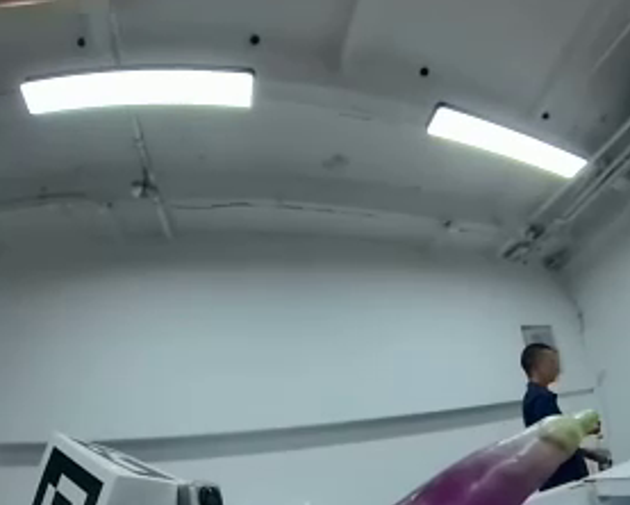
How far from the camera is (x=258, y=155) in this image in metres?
2.79

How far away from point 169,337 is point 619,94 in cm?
404.7

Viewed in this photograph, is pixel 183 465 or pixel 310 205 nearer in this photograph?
pixel 183 465

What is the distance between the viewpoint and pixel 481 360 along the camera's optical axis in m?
2.71

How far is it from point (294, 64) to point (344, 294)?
5.742ft

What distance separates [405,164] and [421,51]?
36.48 inches

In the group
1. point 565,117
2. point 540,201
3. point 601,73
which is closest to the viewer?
point 601,73

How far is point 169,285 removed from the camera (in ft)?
9.40

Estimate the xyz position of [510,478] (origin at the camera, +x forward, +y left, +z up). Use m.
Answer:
(0.119, -0.088, -0.105)

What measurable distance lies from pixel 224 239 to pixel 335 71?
161.0cm

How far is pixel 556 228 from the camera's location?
290.5 centimetres

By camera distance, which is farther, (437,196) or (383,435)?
(437,196)

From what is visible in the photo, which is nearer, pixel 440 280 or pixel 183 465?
pixel 183 465

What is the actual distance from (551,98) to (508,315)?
202.8 cm

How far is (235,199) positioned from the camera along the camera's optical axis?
280.7 centimetres

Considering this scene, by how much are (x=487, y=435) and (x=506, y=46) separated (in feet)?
9.98

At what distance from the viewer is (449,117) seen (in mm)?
1896

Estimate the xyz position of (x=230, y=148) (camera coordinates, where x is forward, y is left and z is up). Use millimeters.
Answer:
(2726, 633, 769)

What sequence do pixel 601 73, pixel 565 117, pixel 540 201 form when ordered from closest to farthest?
pixel 601 73 → pixel 565 117 → pixel 540 201

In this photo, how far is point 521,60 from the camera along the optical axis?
210.5 centimetres

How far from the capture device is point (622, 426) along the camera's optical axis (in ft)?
7.16

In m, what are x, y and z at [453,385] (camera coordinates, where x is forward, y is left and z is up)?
(2.569, -1.136, -1.102)

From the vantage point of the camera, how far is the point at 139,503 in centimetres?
14.5
